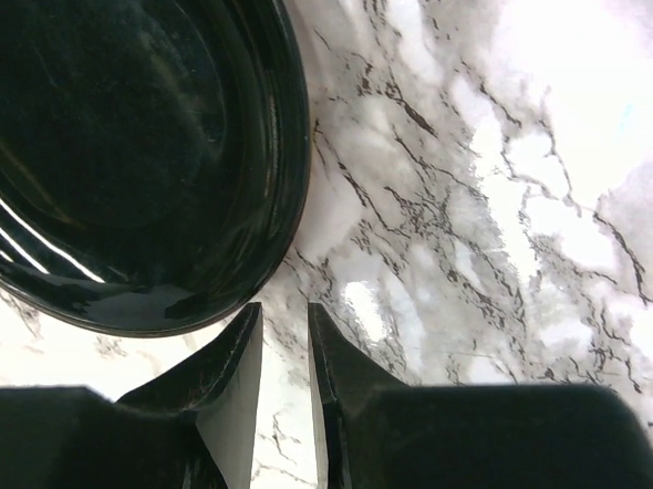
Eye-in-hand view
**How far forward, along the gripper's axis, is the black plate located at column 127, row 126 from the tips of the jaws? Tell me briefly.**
Roughly 4.0 cm ahead of the tips.

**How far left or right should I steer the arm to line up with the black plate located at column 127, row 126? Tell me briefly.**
I'd say 4.9 cm left.

